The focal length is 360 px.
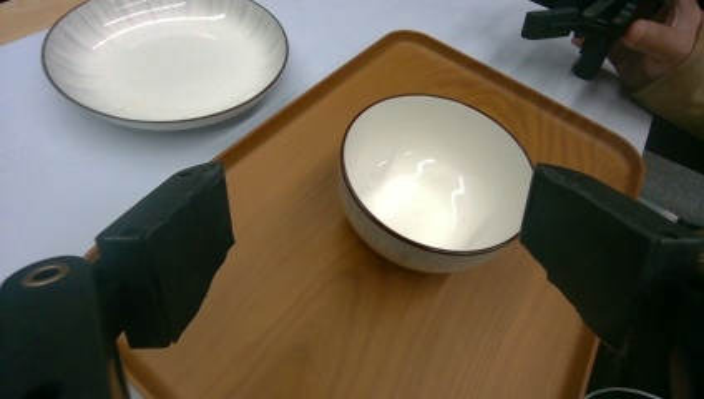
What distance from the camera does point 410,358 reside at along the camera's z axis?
207 millimetres

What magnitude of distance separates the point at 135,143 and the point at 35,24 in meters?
0.216

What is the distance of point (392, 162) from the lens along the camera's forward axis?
0.250 metres

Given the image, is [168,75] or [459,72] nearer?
[168,75]

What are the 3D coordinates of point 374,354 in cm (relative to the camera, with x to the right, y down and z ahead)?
(1.3, 8.9, 20.5)

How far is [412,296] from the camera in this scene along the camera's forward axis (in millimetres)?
227

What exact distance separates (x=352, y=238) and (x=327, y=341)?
0.226 ft

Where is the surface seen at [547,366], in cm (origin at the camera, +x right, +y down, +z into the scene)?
(11.6, 9.9, 21.3)

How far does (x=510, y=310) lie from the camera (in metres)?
0.230

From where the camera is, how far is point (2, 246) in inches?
8.38

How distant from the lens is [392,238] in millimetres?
179

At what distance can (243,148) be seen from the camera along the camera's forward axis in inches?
10.52

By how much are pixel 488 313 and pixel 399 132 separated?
5.16 inches

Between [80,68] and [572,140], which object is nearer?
[80,68]

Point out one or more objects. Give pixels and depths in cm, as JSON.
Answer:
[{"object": "bowl", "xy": [434, 180], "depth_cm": 25.1}, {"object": "plate", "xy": [163, 57], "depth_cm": 31.6}]

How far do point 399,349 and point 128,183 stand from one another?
0.689 ft

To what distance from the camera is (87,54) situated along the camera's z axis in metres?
0.293

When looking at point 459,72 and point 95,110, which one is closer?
point 95,110
